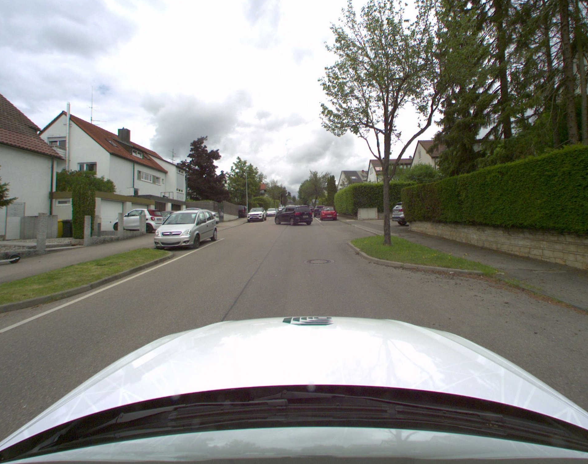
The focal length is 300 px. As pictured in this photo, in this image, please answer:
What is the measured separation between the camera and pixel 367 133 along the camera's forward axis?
431 inches

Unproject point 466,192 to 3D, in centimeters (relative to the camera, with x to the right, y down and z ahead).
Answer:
(562, -128, 945)

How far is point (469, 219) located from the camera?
973cm

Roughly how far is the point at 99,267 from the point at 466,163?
13613 millimetres

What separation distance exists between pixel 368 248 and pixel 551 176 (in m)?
4.93

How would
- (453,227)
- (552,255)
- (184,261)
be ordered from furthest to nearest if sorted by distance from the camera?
(453,227) > (184,261) > (552,255)

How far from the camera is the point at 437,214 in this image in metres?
12.0

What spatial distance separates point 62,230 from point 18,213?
7.04 ft

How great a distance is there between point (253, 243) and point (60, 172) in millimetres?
20074

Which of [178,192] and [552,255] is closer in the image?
[552,255]

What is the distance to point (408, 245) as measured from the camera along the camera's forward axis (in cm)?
979

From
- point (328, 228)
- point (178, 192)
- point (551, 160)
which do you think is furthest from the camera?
point (178, 192)

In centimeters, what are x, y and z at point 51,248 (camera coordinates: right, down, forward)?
(-957, 62, 1224)

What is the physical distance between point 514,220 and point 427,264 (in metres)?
2.80

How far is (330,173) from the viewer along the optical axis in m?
63.3

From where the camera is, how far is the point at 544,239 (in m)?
7.09

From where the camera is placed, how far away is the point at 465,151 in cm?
1284

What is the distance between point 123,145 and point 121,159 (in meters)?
3.71

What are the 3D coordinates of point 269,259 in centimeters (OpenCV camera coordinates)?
(-73, 79, 924)

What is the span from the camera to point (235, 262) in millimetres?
8853

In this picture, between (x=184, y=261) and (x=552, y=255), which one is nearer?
(x=552, y=255)

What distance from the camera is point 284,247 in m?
11.6

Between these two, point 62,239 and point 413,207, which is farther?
point 62,239
